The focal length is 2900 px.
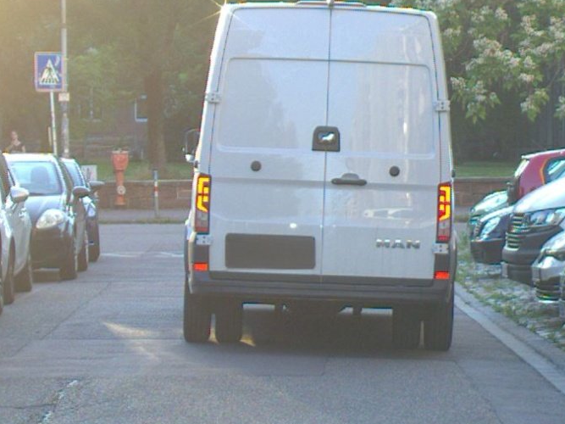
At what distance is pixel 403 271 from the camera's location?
68.2 feet

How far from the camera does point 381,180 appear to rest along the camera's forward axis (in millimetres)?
20776

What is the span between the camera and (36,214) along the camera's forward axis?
1131 inches

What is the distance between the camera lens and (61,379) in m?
18.8

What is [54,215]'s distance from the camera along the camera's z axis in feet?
99.1

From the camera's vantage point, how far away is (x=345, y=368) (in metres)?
20.0

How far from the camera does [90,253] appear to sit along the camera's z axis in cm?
3341

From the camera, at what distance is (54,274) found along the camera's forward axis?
3088 cm

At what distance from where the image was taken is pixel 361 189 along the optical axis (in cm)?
2079
